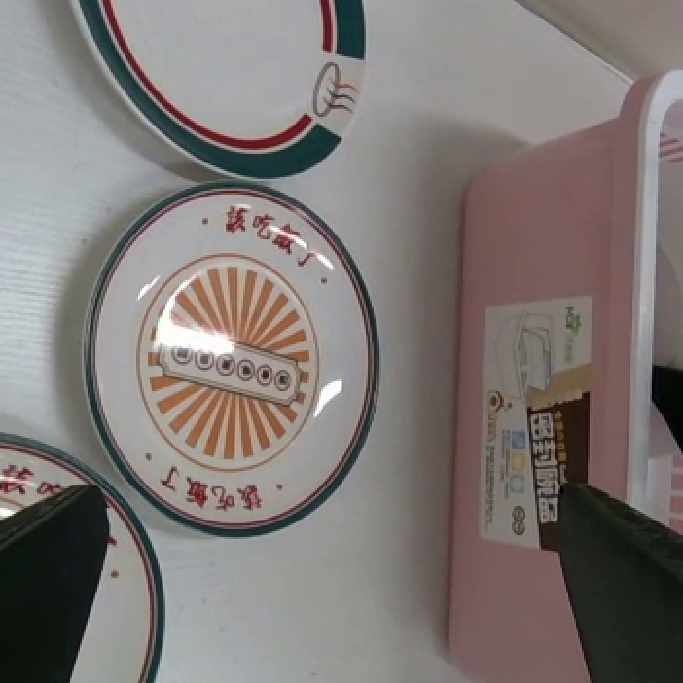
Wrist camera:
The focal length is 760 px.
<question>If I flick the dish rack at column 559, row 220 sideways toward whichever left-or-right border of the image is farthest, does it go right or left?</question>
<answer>left</answer>
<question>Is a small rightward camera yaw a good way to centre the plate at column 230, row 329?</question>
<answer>no</answer>
